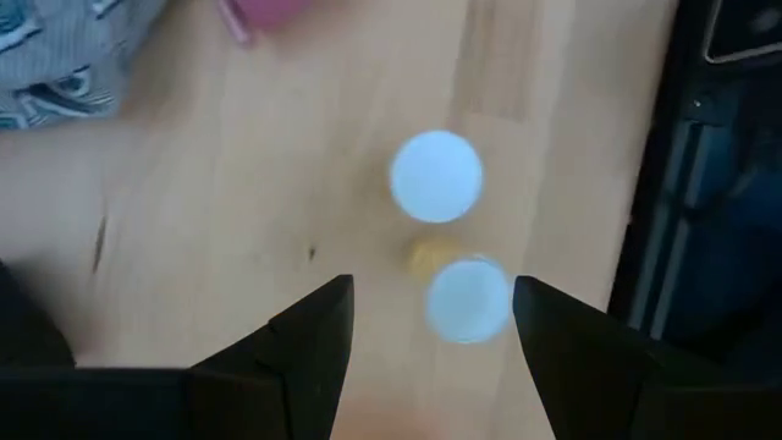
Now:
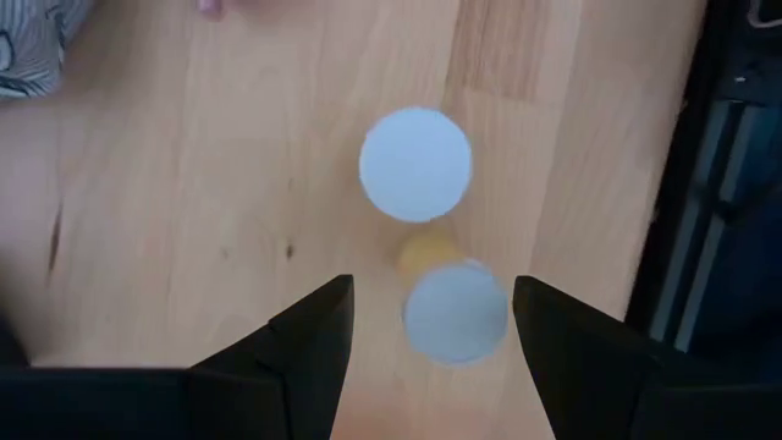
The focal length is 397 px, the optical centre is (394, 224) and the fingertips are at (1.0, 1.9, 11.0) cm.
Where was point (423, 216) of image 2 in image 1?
[442, 217]
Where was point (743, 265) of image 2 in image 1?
[707, 261]
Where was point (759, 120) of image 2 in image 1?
[715, 138]
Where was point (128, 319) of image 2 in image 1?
[162, 319]
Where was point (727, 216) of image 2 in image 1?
[692, 219]
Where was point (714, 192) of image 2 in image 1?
[680, 198]
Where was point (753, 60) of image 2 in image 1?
[708, 88]
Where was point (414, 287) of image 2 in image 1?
[431, 283]
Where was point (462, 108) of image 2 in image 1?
[465, 128]
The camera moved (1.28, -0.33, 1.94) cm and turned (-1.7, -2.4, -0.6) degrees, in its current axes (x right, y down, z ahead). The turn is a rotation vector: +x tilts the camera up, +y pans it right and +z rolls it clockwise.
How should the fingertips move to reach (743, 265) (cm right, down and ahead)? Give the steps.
Match in image 1: (707, 261)
Lens distortion: small
Without the rotation = (707, 261) rotated by (1.7, 2.4, 0.6) degrees = (734, 254)
Disparity in y = 254 − 265 = -11 px
Pixels from centre = 254 − 224 = 30 px
Depth = (focal length × move down − pixels from centre × move ahead) ÷ disparity = (397 × (-0.33) − 30 × 1.94) ÷ (-11) = (-131.01 − 58.2) ÷ (-11) = -189.21 ÷ (-11) = 17.2 cm
Right of the camera ≈ 15.4 cm
Down from the camera ≈ 1.8 cm
From the fingertips = (right, down, depth) − fingertips = (15.4, 1.8, 17.2) − (1.0, 1.9, 11.0) = (14.4, -0.1, 6.2) cm
If I closed now, would that point be between the fingertips? no
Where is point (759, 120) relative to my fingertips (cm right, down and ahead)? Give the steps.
Match in image 1: (715, 138)
Lens distortion: small, but the shift is too small to rely on once the turn is undone
Estimated depth ≈ 15.0 cm
Right of the camera ≈ 14.0 cm
Down from the camera ≈ -4.0 cm
From the fingertips = (right, down, depth) − fingertips = (14.0, -4.0, 15.0) − (1.0, 1.9, 11.0) = (13.0, -5.9, 4.0) cm
If I closed now, would that point be between the fingertips? no
